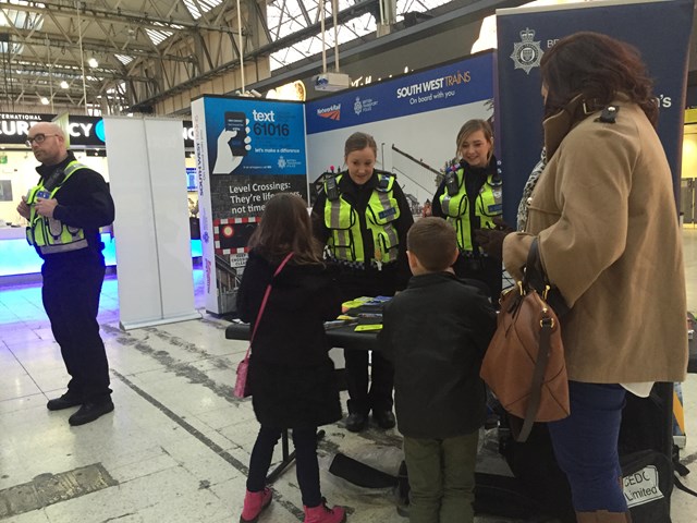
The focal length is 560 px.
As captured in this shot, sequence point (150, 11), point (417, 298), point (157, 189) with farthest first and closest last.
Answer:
point (150, 11), point (157, 189), point (417, 298)

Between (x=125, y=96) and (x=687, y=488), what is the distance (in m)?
24.0

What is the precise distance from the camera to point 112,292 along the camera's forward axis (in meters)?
7.93

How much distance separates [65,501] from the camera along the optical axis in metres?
2.35

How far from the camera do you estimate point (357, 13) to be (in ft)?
34.1

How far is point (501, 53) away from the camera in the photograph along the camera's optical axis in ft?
7.19

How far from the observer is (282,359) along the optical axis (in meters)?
1.99

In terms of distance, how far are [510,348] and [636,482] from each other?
795 mm

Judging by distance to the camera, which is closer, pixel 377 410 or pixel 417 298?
pixel 417 298

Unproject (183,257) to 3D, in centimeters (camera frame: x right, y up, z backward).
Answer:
(-173, 4, -581)

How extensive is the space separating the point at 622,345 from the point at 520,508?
979 millimetres

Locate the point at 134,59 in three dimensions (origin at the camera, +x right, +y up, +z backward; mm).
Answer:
(-7648, 7220, -19859)

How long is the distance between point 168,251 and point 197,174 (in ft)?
2.78

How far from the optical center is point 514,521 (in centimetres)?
208

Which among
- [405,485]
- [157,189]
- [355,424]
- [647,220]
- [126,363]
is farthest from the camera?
[157,189]

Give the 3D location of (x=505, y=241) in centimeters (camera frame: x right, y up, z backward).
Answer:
(41, 5, -145)

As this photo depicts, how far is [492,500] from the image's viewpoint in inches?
80.4

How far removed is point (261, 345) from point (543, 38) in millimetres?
1591

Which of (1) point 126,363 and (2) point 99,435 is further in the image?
(1) point 126,363

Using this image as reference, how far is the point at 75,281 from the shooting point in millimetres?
3162

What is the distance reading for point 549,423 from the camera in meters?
1.45

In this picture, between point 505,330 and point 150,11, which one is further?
point 150,11

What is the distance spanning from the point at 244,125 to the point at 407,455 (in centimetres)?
462
